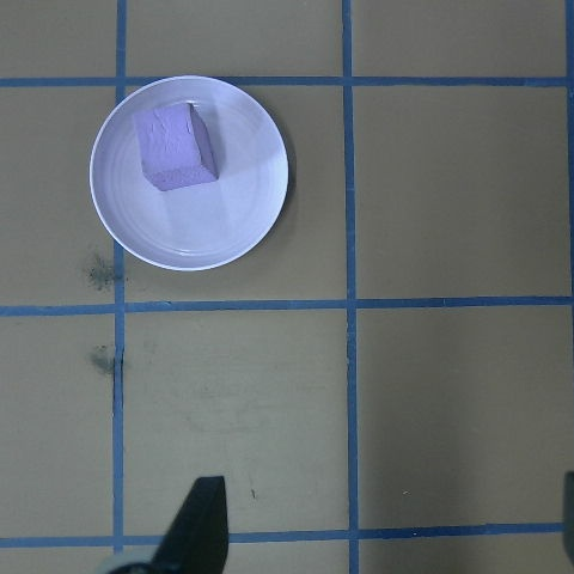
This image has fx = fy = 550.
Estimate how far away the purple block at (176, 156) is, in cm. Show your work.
True size ≈ 7.6 cm
Edges: (167, 107), (182, 185)
Size in pixels = √((182 − 167)² + (185 − 107)²) = 79 px
Distance = focal length × true size / size in pixels = 550 × 7.6 / 79 = 52.9 cm
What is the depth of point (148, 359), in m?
0.57
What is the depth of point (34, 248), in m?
0.57
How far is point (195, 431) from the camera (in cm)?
57.2
